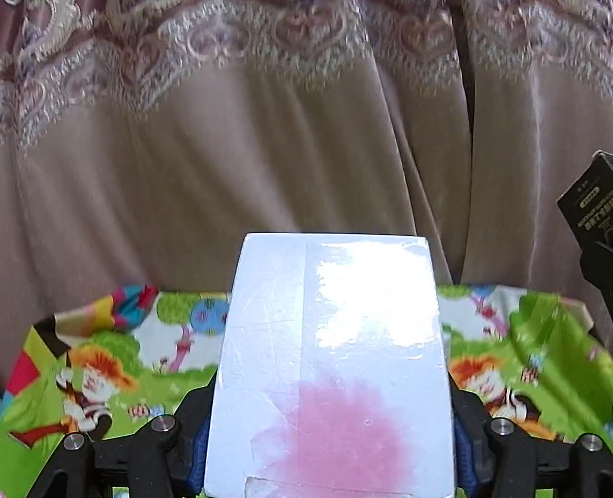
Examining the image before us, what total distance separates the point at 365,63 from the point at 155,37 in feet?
1.17

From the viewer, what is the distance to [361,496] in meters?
0.06

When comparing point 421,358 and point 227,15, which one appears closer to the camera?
point 421,358

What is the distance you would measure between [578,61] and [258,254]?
702 millimetres

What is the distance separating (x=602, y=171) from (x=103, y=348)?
0.64 meters

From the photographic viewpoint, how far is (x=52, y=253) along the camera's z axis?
513mm

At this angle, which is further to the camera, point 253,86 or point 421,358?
point 253,86

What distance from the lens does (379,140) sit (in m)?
0.53

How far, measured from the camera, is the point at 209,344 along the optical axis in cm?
59.7

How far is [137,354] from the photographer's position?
53.3 centimetres

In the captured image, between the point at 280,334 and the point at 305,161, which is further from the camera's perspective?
the point at 305,161

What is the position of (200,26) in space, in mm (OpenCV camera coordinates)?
(-189, -386, 457)

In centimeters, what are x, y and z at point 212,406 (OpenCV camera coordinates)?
(-2.7, 4.3, 8.1)

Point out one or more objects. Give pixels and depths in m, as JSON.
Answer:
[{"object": "pink blotch", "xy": [351, 443], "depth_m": 0.071}]

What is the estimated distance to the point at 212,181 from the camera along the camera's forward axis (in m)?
0.55

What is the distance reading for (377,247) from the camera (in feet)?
0.36

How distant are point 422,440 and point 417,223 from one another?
1.869 ft

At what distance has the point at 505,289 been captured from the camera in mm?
563
